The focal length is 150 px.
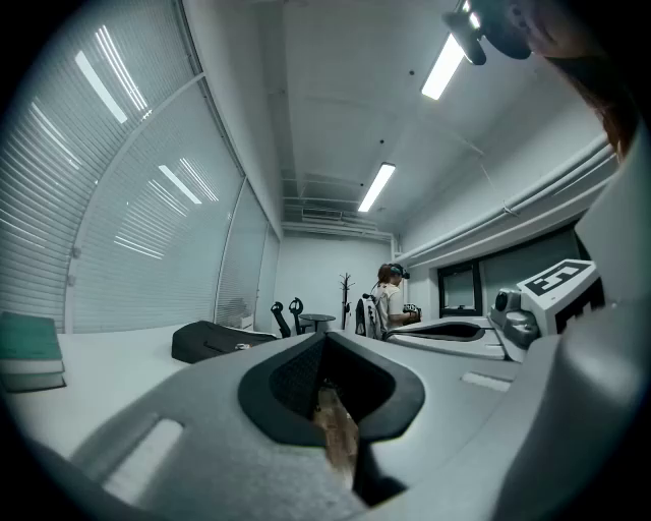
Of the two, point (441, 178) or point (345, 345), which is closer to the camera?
point (345, 345)

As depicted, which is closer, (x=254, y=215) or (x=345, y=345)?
(x=345, y=345)

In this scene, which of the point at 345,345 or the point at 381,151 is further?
the point at 381,151

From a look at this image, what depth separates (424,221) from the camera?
297.8cm

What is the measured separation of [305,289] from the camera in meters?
3.518

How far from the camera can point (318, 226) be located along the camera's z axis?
11.648 ft

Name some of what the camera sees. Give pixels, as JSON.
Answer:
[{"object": "book", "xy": [25, 351]}]

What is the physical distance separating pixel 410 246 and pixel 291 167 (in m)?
3.180

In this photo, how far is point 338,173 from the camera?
108.46 inches

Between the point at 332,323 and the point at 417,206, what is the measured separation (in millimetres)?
3417

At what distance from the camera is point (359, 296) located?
141.79 inches

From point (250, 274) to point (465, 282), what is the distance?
11.958 feet

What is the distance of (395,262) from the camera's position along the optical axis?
3444 mm

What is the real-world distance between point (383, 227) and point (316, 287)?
2.346 metres

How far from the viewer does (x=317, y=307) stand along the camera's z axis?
3433 millimetres

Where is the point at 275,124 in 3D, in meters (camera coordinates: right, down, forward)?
(-0.763, -2.086, 1.893)

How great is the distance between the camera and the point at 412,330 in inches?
5.48

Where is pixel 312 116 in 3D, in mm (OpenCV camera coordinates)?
(-158, -1991, 1704)
